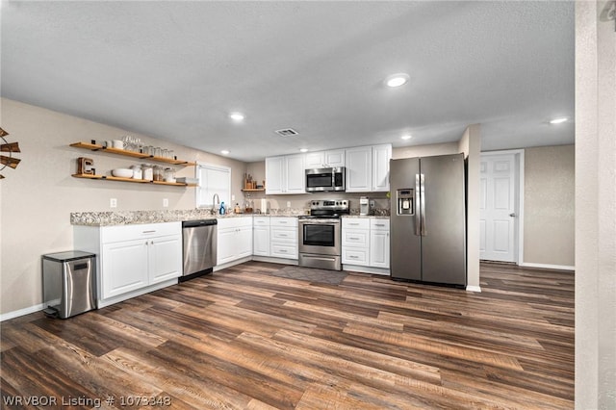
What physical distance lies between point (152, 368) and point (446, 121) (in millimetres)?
3963

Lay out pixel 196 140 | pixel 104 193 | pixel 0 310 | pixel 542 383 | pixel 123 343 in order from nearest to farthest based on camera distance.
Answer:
pixel 542 383
pixel 123 343
pixel 0 310
pixel 104 193
pixel 196 140

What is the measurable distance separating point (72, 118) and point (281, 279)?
3.41 meters

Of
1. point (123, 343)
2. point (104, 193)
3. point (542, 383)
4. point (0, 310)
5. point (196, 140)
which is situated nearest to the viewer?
point (542, 383)

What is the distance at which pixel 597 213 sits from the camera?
0.74 metres

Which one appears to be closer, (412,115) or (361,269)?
(412,115)

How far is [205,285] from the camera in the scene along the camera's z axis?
355cm

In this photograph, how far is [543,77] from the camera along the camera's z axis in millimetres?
2096

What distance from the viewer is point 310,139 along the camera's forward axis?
4055 millimetres

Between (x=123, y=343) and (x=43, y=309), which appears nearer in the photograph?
(x=123, y=343)

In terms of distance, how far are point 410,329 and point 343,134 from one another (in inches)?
108

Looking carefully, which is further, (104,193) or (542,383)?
(104,193)

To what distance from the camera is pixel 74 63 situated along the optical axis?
6.15 feet

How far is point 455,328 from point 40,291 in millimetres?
4341

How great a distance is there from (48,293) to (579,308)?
13.6 ft

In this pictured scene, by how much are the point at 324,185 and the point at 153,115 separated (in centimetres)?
290

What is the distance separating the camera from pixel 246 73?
2.04 metres

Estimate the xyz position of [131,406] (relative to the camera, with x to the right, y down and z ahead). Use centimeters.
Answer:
(-100, 114, 139)

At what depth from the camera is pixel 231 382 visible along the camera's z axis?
1578 mm

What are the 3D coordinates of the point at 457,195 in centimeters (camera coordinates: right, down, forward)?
(209, -13, 341)

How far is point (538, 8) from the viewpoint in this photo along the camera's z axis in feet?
4.46

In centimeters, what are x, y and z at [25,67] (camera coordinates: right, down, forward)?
(-223, -108, 193)

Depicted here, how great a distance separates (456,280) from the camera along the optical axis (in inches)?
134
